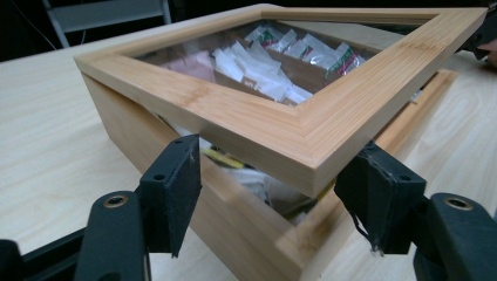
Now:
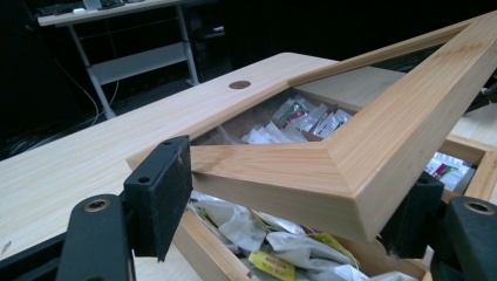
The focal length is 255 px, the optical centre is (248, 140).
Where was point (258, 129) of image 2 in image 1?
[224, 48]
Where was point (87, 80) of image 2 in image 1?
[47, 24]
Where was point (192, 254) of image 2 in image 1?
[142, 152]
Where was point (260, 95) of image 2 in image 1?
[229, 18]
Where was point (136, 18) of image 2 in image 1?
out of view
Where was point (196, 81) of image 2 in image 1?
hidden
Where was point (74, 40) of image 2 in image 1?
out of view
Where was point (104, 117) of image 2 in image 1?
hidden
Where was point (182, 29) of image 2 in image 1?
out of view
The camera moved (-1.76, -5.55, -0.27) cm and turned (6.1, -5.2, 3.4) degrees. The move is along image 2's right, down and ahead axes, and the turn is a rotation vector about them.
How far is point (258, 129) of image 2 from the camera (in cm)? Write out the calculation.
Match in image 1: (224, 48)
Lens distortion: small
Without the rotation = (224, 48) rotated by (-6.1, 5.2, -3.4) degrees = (243, 79)
Disparity in y = 79 − 129 = -50 px
Pixels from centre = 79 − 140 = -61 px
Depth = (focal length × move down − pixels from centre × move ahead) ÷ disparity = (255 × (-5.55) − (-61) × (-0.27)) ÷ (-50) = (-1415.25 − 16.47) ÷ (-50) = -1431.72 ÷ (-50) = 28.6 cm
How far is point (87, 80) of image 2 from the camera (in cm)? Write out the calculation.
Match in image 1: (47, 24)
Lens distortion: small
Without the rotation = (47, 24) rotated by (-6.1, 5.2, -3.4) degrees = (84, 72)
Disparity in y = 72 − 80 = -8 px, too small to triangulate
Depth ≈ 184.3 cm
